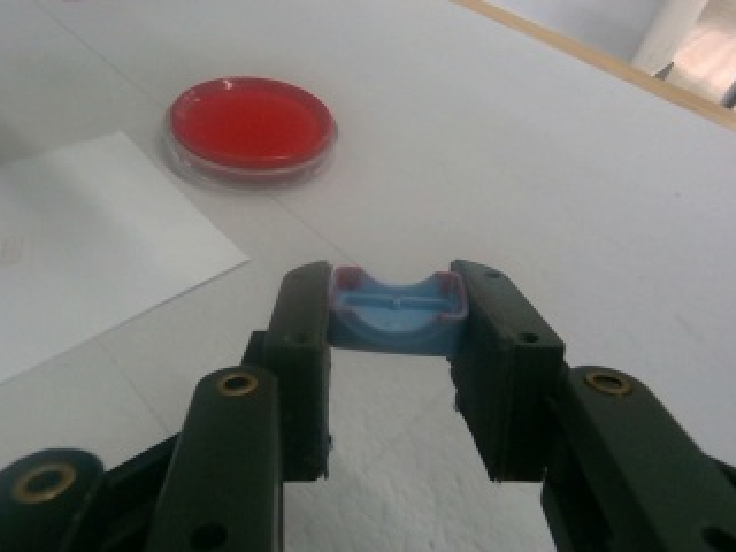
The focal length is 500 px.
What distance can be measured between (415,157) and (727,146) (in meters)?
0.214

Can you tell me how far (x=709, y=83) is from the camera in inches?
80.74

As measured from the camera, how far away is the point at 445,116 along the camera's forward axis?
11.54 inches

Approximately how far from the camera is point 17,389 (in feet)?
0.461

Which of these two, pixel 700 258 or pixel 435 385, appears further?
pixel 700 258

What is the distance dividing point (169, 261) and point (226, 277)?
0.90 inches

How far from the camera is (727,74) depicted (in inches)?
84.76

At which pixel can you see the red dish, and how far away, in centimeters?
(251, 125), 23.0 centimeters

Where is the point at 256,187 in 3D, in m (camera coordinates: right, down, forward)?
(-0.049, -0.039, 0.218)

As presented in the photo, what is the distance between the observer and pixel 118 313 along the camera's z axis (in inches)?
6.45

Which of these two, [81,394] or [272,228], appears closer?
[81,394]

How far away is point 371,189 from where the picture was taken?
23.3 cm

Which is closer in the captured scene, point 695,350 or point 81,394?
point 81,394

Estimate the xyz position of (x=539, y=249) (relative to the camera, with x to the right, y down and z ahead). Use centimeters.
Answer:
(7.5, -1.2, 22.4)

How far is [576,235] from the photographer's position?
9.27 inches

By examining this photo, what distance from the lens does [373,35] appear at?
1.170 feet

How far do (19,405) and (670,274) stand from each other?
9.99 inches

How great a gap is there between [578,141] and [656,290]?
11.6 cm
